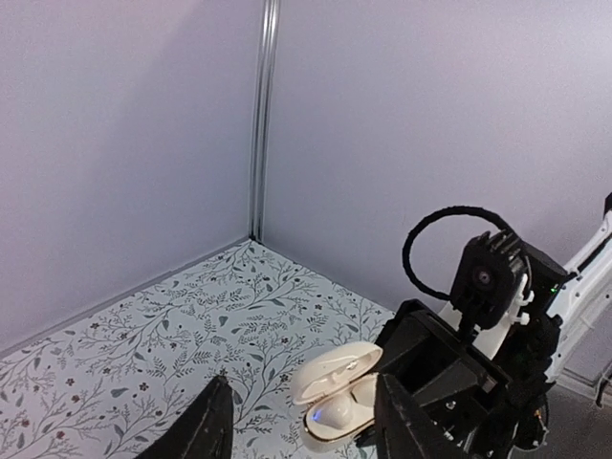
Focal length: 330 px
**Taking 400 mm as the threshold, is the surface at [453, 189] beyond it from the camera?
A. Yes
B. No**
A

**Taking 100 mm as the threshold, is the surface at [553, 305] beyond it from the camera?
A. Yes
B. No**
A

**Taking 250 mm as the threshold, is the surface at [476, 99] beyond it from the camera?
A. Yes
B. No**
A

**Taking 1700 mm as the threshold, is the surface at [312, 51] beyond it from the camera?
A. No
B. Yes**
A

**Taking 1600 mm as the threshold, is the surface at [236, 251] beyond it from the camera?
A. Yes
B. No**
B

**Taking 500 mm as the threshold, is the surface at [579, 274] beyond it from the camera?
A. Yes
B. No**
B

